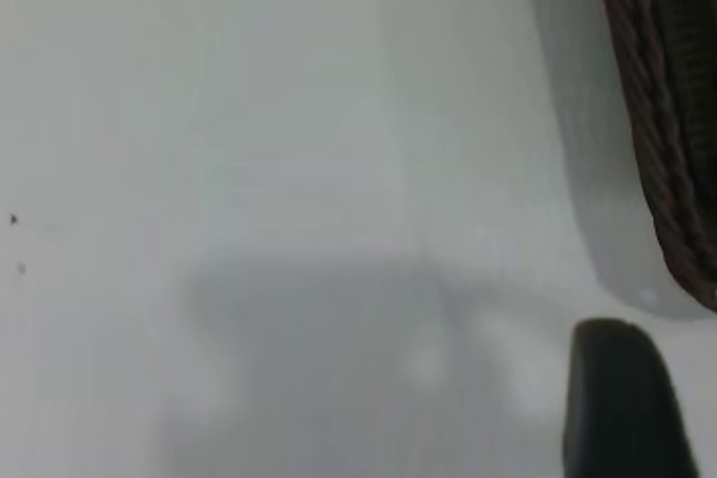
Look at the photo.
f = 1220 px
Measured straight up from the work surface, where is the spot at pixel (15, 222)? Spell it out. zero centimetres
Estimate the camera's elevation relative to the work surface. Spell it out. fifty centimetres
